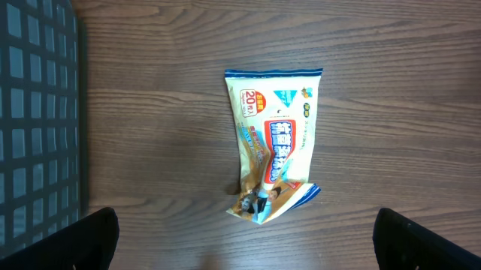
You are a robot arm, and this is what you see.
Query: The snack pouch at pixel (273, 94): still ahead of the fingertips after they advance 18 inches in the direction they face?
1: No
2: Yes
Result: 1
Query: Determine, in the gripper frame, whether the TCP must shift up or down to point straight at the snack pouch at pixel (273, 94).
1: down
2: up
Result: 1
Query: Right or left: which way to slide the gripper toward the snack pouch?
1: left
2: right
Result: 2
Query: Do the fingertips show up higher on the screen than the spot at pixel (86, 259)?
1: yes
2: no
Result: 1
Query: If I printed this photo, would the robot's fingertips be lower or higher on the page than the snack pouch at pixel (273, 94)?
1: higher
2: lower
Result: 2
